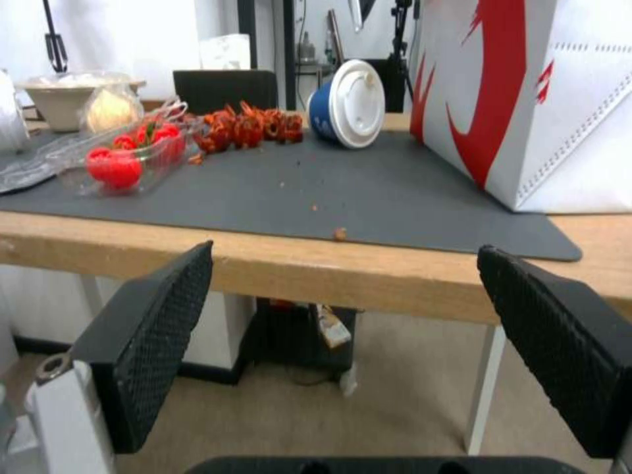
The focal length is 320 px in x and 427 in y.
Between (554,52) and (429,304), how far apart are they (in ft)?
0.548

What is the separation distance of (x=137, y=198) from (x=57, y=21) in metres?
0.874

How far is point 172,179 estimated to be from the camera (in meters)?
0.344

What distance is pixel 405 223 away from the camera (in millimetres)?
249

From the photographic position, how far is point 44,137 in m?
0.528

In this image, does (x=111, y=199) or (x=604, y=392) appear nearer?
(x=604, y=392)

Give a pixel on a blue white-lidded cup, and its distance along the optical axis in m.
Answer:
(349, 105), 0.427 m

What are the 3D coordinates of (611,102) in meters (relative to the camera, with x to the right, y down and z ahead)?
(0.218, -0.075, 0.234)

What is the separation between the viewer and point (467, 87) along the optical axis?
0.313m

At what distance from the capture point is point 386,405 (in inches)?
43.22

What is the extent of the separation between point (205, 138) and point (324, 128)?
0.169 metres

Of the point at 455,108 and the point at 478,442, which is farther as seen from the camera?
the point at 478,442

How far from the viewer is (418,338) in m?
1.361

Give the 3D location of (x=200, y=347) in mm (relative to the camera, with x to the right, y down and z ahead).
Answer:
(-433, 304, 1165)

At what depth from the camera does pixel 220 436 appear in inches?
38.95

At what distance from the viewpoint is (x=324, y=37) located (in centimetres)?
260.3

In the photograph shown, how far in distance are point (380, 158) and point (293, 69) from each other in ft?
3.733

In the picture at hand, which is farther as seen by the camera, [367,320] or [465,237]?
[367,320]
